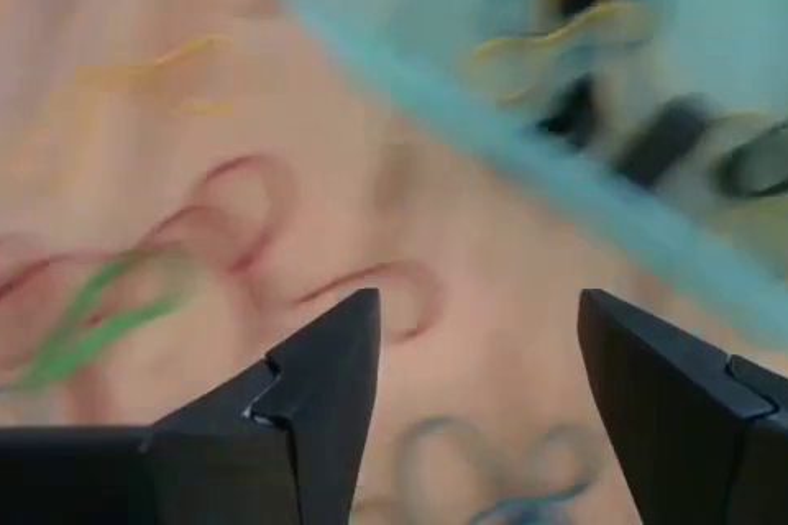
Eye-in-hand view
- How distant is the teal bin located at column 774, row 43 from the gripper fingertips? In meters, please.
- Approximately 0.219 metres.
